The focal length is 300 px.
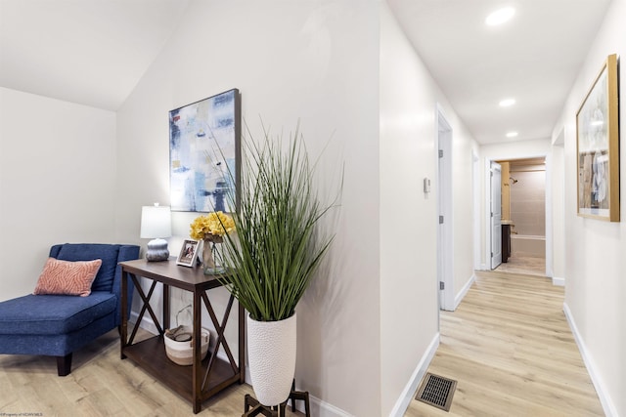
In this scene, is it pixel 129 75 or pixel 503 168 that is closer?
pixel 129 75

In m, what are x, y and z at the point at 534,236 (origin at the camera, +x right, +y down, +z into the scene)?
(5.21, 0.67, 7.02)

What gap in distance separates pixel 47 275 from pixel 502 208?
7.41 metres

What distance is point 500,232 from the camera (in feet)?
18.6

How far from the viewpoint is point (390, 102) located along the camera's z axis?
1.57 metres

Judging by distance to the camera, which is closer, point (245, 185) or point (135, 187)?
point (245, 185)

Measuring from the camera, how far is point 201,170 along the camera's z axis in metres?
2.29

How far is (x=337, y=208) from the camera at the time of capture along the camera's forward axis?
5.18 feet

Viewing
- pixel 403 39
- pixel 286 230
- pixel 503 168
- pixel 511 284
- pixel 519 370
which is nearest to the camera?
pixel 286 230

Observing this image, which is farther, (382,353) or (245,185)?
(245,185)

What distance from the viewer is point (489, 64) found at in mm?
2246

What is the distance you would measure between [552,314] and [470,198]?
5.41 feet

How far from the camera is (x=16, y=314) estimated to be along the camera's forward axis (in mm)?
2053

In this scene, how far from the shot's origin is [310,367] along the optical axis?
1696 mm

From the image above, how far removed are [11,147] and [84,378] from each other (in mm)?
2108

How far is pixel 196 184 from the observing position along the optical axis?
234cm

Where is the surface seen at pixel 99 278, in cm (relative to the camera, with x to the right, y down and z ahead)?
(-186, 61, 260)

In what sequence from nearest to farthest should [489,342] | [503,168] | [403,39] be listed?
[403,39]
[489,342]
[503,168]

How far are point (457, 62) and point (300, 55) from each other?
49.4 inches

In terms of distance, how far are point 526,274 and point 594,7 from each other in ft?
14.5

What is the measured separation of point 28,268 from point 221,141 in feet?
7.59

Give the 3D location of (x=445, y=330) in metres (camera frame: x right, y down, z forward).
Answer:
(1.24, 1.15, 2.80)

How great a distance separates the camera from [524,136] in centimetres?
454
